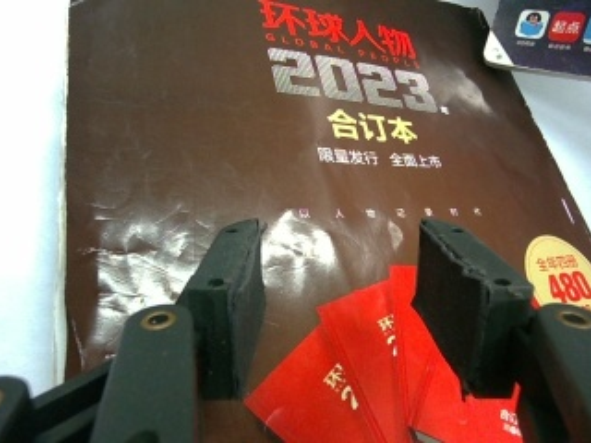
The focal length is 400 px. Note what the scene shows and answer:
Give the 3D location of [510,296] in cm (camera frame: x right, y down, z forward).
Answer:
(3.6, 1.2, 6.5)

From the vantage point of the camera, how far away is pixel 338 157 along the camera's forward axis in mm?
146

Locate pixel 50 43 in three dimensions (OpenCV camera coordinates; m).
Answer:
(-0.074, -0.054, 0.124)

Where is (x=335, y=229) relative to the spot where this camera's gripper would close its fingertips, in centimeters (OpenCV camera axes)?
(0.0, -0.5, 1.9)

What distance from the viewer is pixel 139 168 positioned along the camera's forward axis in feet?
0.376

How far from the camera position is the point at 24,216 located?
0.328ft

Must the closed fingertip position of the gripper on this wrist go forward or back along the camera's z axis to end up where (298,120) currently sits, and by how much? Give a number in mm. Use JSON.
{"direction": "forward", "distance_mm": 33}

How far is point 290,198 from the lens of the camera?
13.0 centimetres

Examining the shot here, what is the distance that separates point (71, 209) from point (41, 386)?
4.2cm

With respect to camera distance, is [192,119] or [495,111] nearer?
[192,119]

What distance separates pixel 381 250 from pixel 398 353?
34 mm

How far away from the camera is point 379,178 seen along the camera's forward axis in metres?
0.149

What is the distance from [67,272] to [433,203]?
0.404 feet

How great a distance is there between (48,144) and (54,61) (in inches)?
1.17

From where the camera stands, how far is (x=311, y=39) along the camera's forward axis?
0.168 metres

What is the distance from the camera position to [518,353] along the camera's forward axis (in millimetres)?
66

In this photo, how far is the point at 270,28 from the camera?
0.161 m

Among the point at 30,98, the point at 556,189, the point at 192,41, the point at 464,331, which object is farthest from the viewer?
the point at 556,189

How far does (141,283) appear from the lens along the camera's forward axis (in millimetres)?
102

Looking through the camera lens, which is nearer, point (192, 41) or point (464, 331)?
point (464, 331)

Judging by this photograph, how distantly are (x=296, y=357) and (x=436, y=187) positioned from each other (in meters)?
0.090

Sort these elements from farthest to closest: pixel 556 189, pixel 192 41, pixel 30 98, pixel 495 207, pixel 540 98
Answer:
pixel 540 98 > pixel 556 189 > pixel 495 207 > pixel 192 41 > pixel 30 98

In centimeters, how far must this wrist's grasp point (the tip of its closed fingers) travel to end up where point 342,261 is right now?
1.5

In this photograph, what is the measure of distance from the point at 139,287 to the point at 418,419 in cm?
8.5

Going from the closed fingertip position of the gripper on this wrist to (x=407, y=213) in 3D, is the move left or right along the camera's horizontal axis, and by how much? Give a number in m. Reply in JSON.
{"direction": "right", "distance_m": 0.028}

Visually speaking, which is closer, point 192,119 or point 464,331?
point 464,331

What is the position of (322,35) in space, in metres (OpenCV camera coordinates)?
(0.012, -0.080, 0.172)
